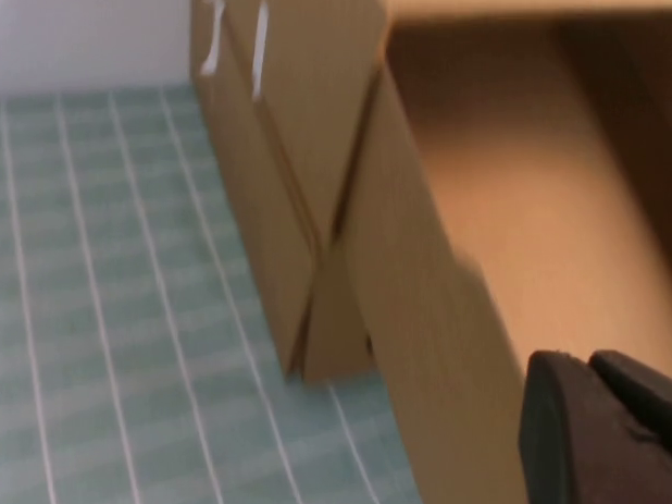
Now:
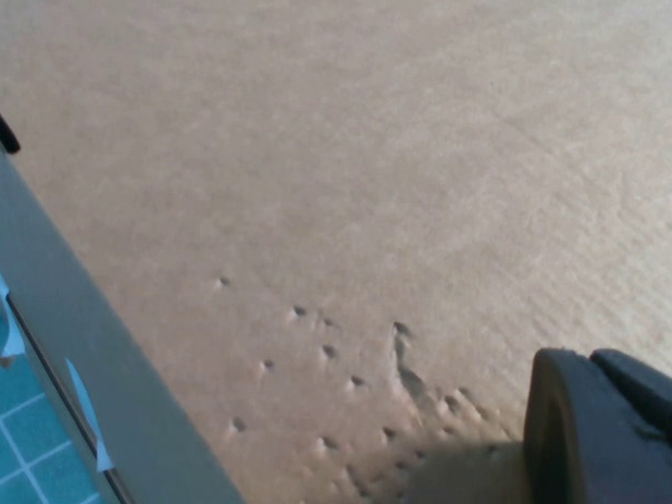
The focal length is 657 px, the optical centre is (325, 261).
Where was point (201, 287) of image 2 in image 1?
out of view
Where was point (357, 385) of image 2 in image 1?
out of view
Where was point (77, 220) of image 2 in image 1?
out of view
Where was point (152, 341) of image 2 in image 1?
out of view
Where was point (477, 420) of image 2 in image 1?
out of view
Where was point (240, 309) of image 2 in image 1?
out of view
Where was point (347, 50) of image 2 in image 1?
out of view
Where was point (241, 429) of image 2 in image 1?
out of view
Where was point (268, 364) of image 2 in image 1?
out of view
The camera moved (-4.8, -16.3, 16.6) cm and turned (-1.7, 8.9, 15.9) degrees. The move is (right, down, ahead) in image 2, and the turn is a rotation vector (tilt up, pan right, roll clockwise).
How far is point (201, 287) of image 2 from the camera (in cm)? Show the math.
Match in image 1: out of view, so can't triangulate
Depth by eye ≈ 13.4 cm
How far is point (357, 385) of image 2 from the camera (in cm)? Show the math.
Match in image 1: out of view, so can't triangulate
Depth by eye ≈ 12.4 cm
